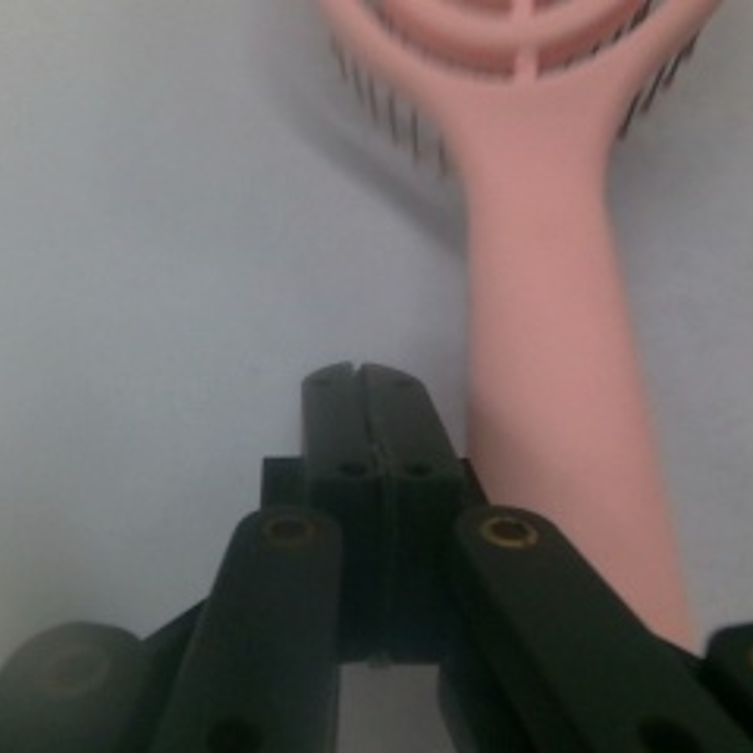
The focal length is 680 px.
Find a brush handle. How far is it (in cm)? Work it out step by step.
Location: (563, 453)
Endpoints: (472, 422), (642, 389)
Size in pixels = sqrt((642 - 472)**2 + (422 - 389)**2) = 173 px
Real size ~ 2.1 cm
Depth = focal length * real size / size in pixels = 680 * 2.1 / 173 = 8.3 cm
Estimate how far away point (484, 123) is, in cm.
9.2
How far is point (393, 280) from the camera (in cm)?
11.7
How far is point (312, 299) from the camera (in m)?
0.13
